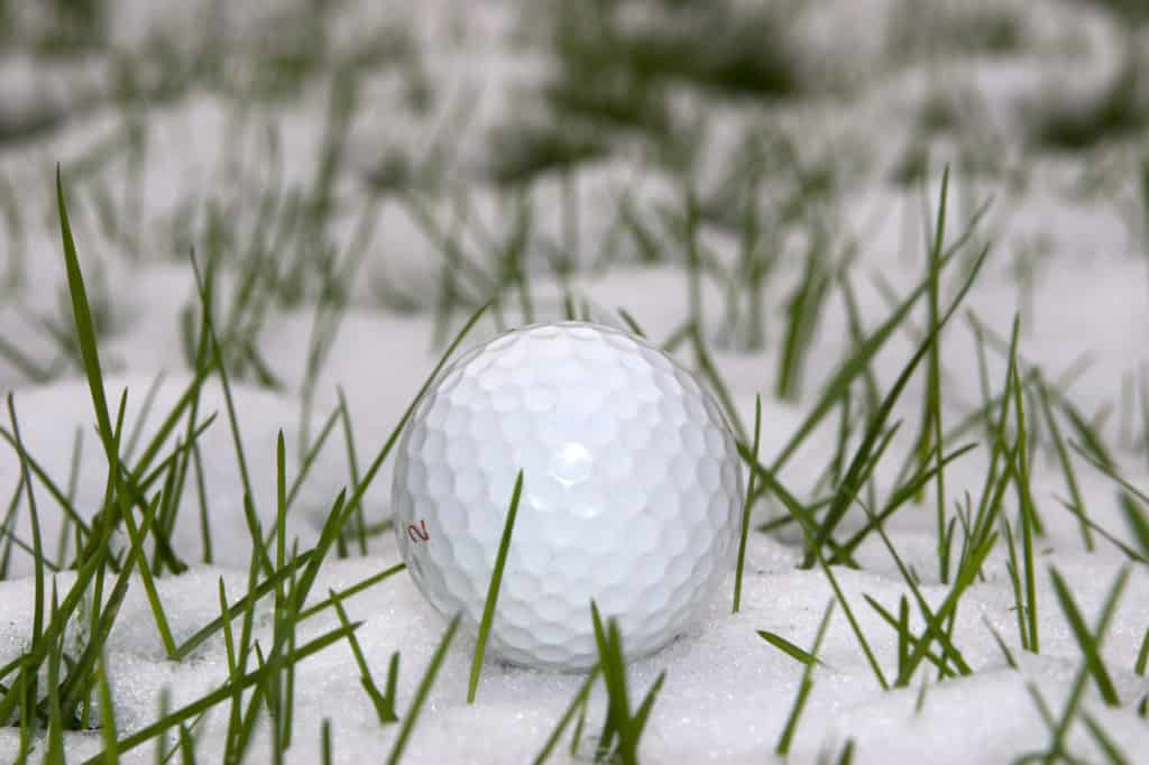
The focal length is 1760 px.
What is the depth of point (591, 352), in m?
0.22
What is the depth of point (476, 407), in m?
0.22
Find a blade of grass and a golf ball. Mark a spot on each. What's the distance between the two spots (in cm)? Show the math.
Blade of grass: pixel (494, 591), depth: about 20.2 cm
Golf ball: pixel (578, 490), depth: about 21.0 cm
Gap in the image plane: about 1.5 cm
Depth gap = 21.0 - 20.2 = 0.8 cm
Total distance = sqrt(gap in the image plane^2 + depth gap^2) = sqrt(1.5^2 + 0.8^2) = 1.7 cm
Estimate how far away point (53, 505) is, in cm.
25.8
